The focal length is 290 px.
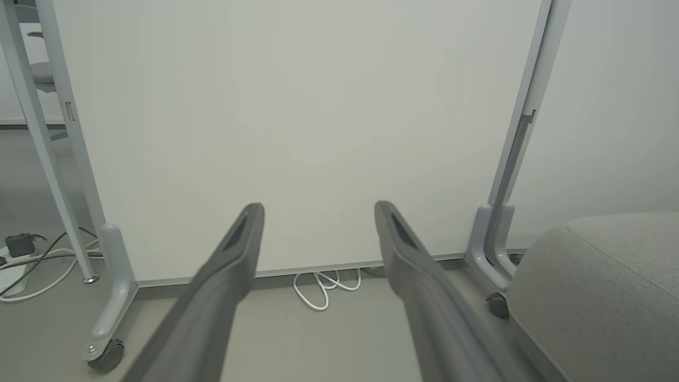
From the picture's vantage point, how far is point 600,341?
0.441 m

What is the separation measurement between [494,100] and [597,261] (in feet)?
1.351

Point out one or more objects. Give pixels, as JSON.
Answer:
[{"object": "power strip", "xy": [2, 282]}]

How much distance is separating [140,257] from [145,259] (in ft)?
0.045

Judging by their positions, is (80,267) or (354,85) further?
(80,267)

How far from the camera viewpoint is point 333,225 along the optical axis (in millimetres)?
759

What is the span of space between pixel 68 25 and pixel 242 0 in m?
0.311

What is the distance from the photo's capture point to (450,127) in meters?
0.715

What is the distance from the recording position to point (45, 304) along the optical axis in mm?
715

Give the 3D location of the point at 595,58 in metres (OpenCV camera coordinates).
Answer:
(0.635, -0.330, 0.712)

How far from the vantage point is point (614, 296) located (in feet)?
1.422

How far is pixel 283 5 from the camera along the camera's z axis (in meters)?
0.535

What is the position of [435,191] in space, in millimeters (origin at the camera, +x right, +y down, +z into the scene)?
(256, 2, 783)

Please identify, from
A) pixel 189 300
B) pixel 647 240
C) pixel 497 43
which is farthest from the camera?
pixel 497 43

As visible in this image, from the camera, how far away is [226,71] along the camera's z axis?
56.0cm

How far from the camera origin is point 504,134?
29.79 inches

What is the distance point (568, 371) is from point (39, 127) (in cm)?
117.5

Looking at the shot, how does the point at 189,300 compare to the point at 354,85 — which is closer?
the point at 189,300
